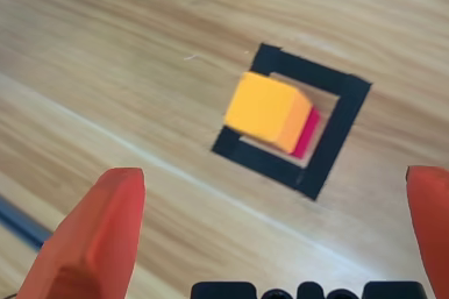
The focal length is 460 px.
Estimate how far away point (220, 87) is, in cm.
39.9
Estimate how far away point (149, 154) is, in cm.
41.5
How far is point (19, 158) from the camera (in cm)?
47.0
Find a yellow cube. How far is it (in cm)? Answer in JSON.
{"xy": [270, 112], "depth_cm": 29.1}
